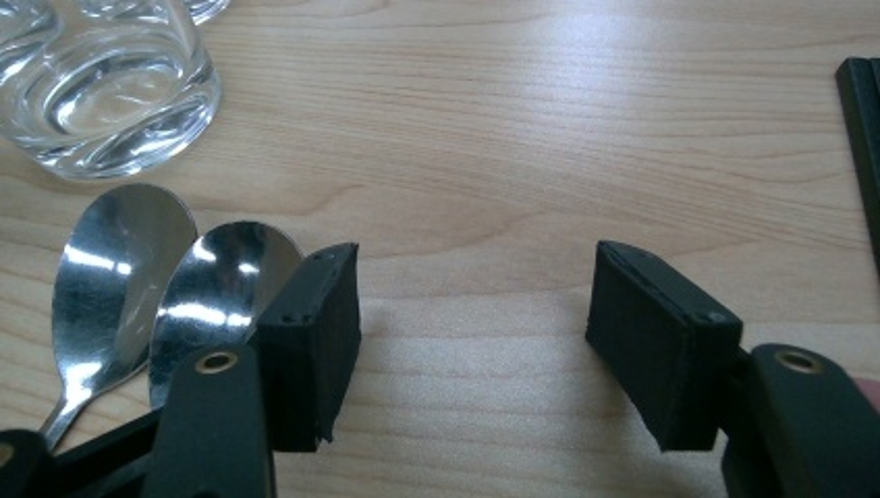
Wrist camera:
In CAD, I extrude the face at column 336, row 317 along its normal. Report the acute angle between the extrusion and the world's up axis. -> 90 degrees
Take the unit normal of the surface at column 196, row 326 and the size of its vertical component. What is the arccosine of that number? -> 26 degrees
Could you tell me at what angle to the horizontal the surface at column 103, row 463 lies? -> 50 degrees
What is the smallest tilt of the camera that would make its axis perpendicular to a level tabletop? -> 31 degrees
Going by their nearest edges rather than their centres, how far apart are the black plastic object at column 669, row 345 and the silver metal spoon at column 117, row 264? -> 10 cm
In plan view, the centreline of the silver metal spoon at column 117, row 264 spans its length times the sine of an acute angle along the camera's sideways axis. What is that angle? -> 22 degrees
